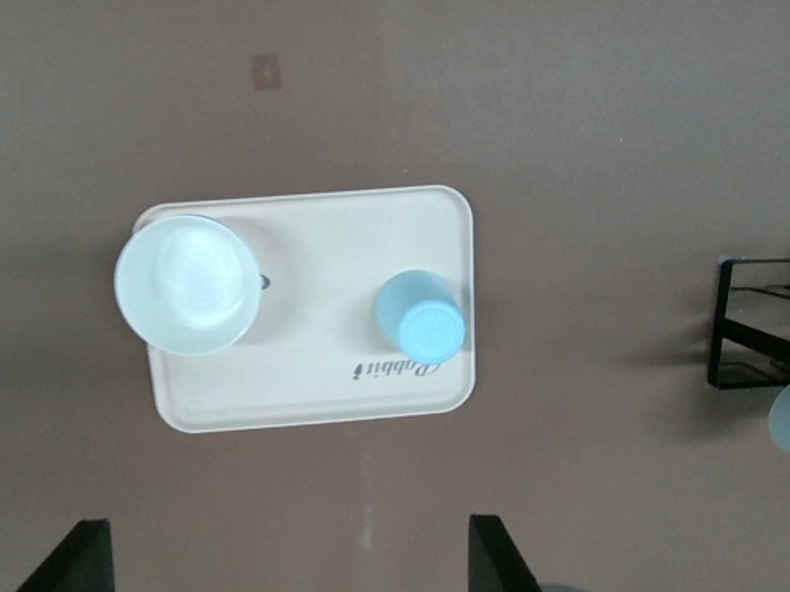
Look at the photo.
Scanning the image from right to left, would you reach the light blue cup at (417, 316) before or after the gripper?
A: before
B: after
A: before
If the white bowl at (187, 271) were pushed to the left in the image, would it end up nearer the photo's centre?
A: no
B: yes
A: no
